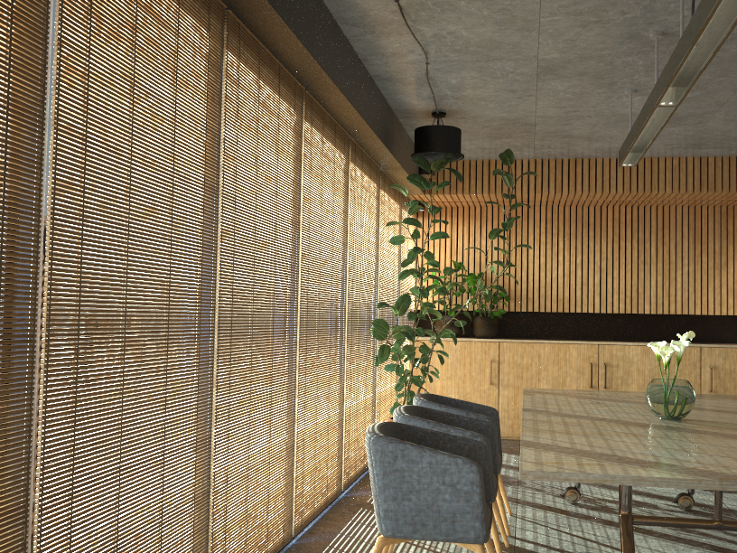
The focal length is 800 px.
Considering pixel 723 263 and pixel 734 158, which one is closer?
pixel 734 158

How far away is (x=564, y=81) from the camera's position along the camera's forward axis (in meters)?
6.59

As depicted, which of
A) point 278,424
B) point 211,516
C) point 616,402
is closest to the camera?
point 211,516

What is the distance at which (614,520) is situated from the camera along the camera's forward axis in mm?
6114

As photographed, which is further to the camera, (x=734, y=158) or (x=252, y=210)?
(x=734, y=158)

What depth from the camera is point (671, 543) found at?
5483 mm

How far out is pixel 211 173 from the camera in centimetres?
393

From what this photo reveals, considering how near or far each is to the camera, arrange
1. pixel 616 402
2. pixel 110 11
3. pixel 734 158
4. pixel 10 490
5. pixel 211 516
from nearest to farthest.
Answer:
pixel 10 490, pixel 110 11, pixel 211 516, pixel 616 402, pixel 734 158

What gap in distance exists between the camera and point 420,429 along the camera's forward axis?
15.0 feet

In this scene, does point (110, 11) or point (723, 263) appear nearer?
point (110, 11)

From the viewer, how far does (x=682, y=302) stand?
10442 mm

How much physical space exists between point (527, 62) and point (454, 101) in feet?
4.03

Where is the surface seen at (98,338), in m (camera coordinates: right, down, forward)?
(-0.97, 0.22, 2.91)

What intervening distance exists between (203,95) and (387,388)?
18.5 feet

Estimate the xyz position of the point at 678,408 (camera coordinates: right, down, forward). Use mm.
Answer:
(1867, 796, 4775)

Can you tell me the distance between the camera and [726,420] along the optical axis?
487cm

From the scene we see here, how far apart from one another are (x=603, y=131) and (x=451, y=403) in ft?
12.0

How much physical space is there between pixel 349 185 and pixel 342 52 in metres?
1.58

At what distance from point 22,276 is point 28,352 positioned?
0.24 meters

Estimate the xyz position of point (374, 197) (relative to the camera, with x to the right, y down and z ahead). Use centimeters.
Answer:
(6, -79, 805)

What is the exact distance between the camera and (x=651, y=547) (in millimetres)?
5388

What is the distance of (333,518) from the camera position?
6046 millimetres

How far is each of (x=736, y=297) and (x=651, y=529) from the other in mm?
5424
